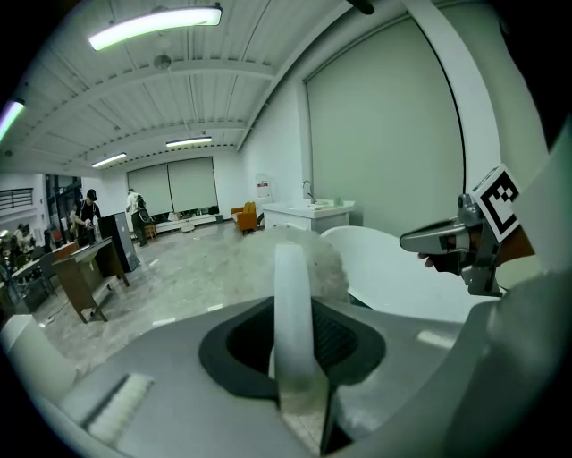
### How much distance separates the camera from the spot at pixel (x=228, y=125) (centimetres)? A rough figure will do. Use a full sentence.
In camera coordinates, the spot at pixel (x=228, y=125) has a depth of 250 centimeters.

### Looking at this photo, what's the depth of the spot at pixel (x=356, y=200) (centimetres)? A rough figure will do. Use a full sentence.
The spot at pixel (x=356, y=200) appears at a camera distance of 117 centimeters.

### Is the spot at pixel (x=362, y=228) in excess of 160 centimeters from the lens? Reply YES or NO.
NO

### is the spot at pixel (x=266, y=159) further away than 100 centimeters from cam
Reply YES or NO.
YES

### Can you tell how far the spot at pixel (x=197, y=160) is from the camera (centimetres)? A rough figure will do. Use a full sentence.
The spot at pixel (x=197, y=160) appears at a camera distance of 362 centimeters.

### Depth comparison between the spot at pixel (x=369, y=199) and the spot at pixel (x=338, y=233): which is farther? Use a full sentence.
Measured from the camera, the farther of the spot at pixel (x=369, y=199) and the spot at pixel (x=338, y=233) is the spot at pixel (x=369, y=199).

